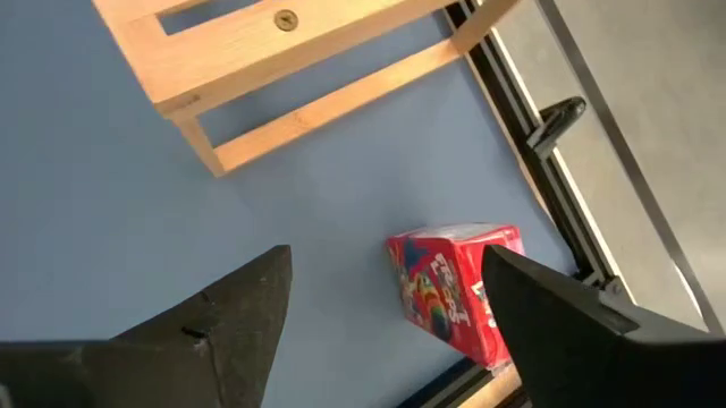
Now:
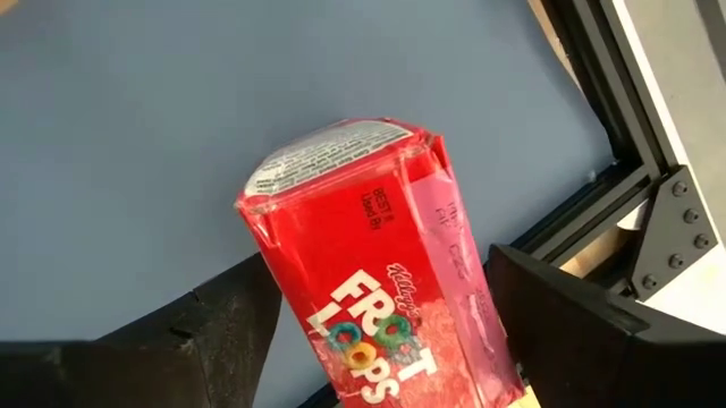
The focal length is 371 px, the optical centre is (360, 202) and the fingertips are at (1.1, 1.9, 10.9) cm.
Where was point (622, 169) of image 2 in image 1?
[582, 274]
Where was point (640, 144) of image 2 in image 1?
[591, 260]
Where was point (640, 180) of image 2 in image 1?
[594, 282]
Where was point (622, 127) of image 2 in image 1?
[580, 249]
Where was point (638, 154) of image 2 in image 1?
[590, 265]
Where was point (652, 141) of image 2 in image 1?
[599, 261]
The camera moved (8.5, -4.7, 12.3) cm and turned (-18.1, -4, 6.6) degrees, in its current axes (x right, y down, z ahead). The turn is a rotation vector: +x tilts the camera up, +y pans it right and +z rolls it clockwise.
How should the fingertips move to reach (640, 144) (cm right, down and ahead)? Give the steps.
In image 1: (591, 260)
Lens distortion: small
Corrected for the turn = (591, 260) rotated by (18.1, 4, -6.6) degrees = (630, 112)
Parallax in y = 112 - 144 = -32 px
Pixels from centre = 112 - 202 = -90 px
Depth = (focal length × move down - pixels from centre × move ahead) / parallax = (371 × (-4.7) - (-90) × 12.3) / (-32) = (-1743.7 - (-1107)) / (-32) = -636.7 / (-32) = 19.9 cm
Right of the camera ≈ 15.3 cm
Down from the camera ≈ -3.1 cm
Offset = (right, down, depth) - fingertips = (15.3, -3.1, 19.9) - (1.1, 1.9, 10.9) = (14.2, -5.0, 9.0) cm
Would the fingertips close on that exact spot? no
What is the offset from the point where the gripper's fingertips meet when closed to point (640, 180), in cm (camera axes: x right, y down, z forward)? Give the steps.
In image 1: (594, 282)
Lens distortion: small
Corrected for the turn = (594, 282) rotated by (18.1, 4, -6.6) degrees = (631, 135)
Parallax in y = 135 - 180 = -45 px
Pixels from centre = 135 - 202 = -67 px
Depth = (focal length × move down - pixels from centre × move ahead) / parallax = (371 × (-4.7) - (-67) × 12.3) / (-45) = (-1743.7 - (-824.1)) / (-45) = -919.6 / (-45) = 20.4 cm
Right of the camera ≈ 15.6 cm
Down from the camera ≈ -1.2 cm
Offset = (right, down, depth) - fingertips = (15.6, -1.2, 20.4) - (1.1, 1.9, 10.9) = (14.5, -3.1, 9.5) cm
Would the fingertips close on that exact spot? no
